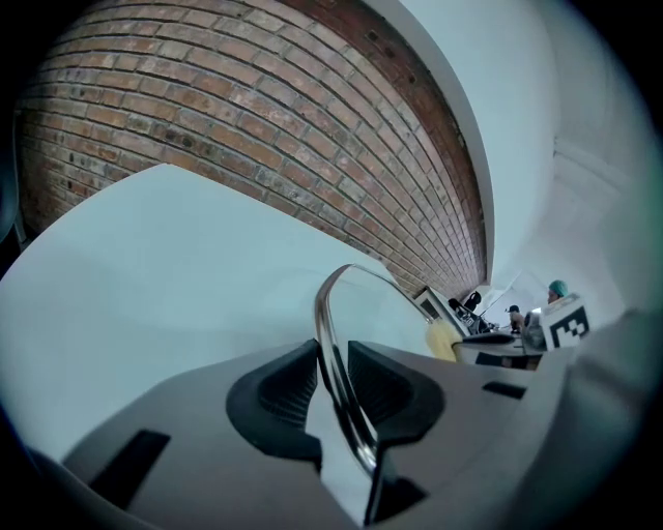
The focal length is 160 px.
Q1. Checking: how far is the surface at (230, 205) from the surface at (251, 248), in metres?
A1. 0.135 metres

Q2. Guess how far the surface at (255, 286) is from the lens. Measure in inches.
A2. 7.1 inches

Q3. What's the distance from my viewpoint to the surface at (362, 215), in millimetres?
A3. 638 millimetres

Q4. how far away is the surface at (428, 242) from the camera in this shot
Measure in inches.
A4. 35.6 inches

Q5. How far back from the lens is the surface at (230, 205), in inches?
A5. 10.8 inches

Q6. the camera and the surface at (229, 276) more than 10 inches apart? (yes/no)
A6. no

